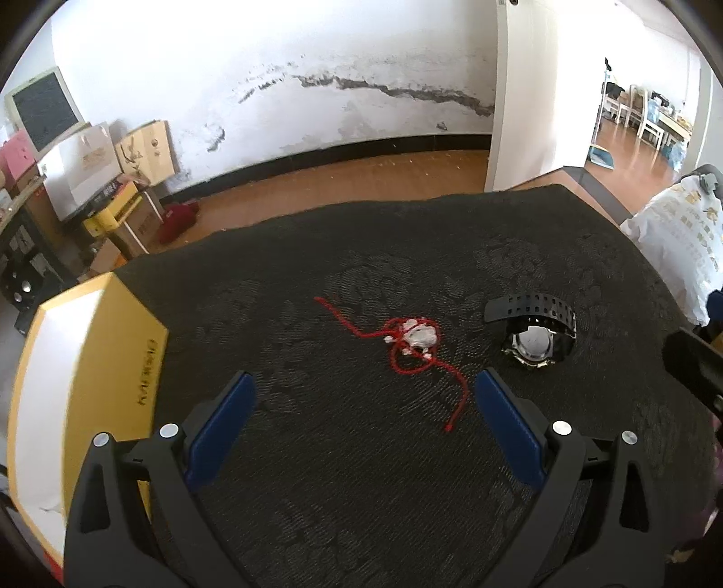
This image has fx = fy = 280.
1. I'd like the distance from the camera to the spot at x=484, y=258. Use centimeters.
28.5 cm
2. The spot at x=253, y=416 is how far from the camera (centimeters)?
20.8 cm
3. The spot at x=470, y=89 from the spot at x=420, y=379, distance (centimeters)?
156.1 cm
